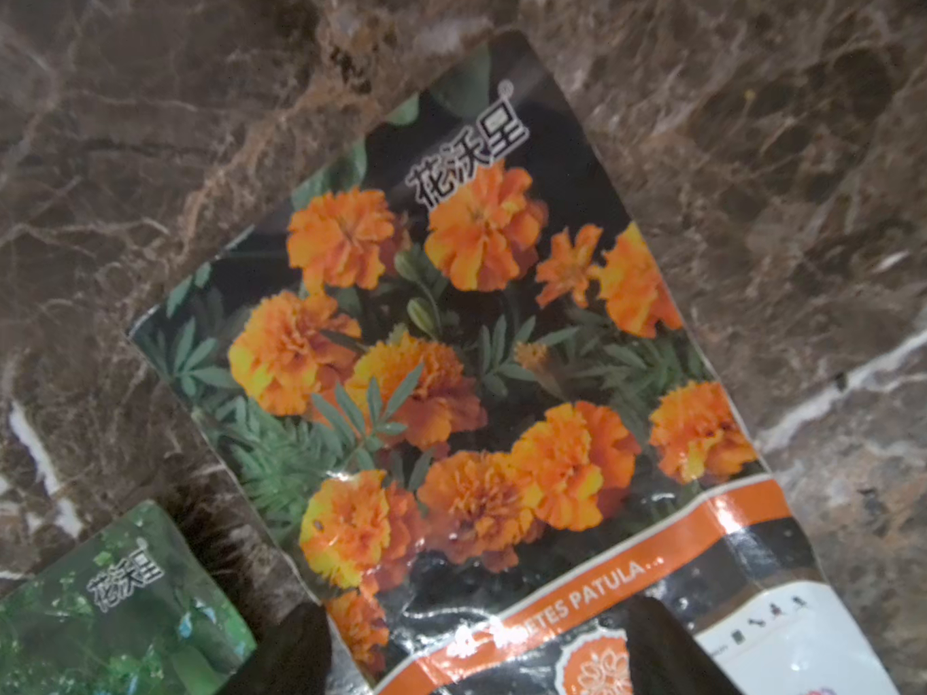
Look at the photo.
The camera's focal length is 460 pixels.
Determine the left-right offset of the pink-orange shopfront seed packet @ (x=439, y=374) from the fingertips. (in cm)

left: 1.0cm

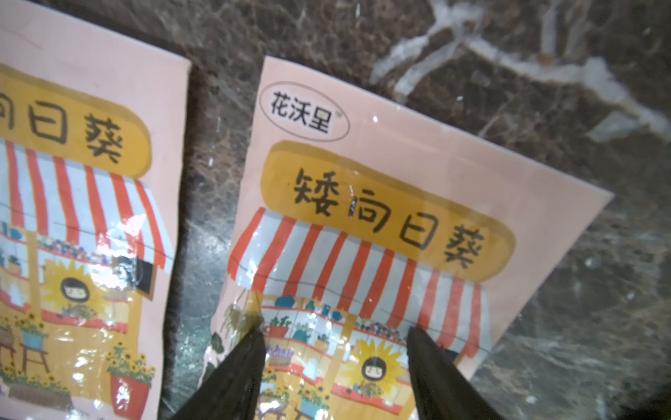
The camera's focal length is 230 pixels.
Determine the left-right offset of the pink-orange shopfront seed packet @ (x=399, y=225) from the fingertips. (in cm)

right: 2.2cm

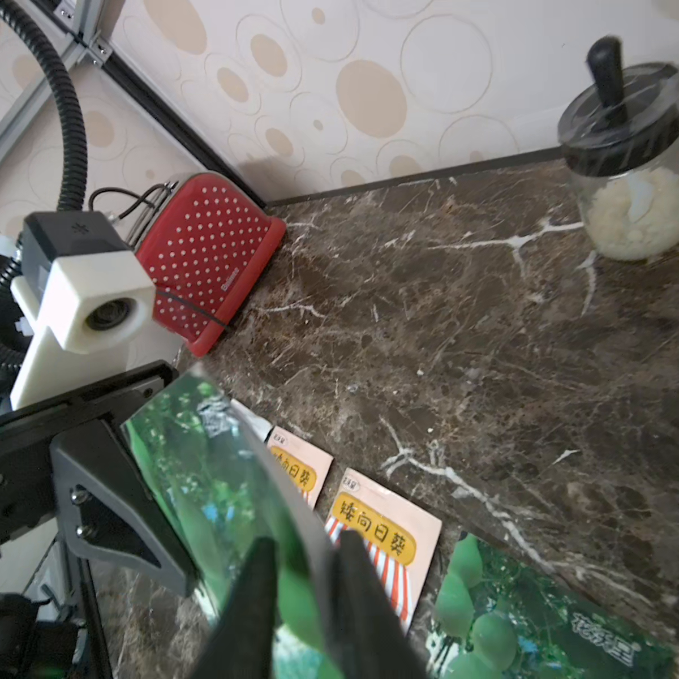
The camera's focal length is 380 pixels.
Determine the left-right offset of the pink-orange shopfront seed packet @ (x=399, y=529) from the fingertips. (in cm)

right: 7.5cm

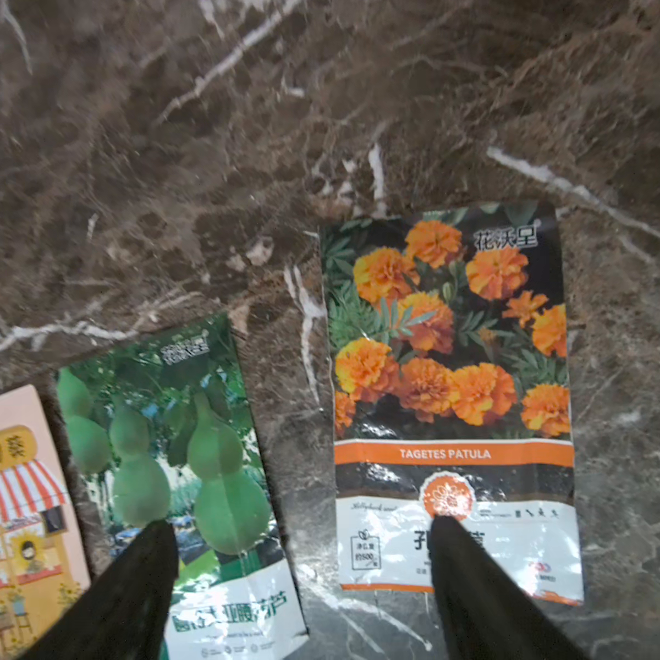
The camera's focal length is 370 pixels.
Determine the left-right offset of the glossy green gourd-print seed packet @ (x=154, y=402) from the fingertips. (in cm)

left: 8.6cm

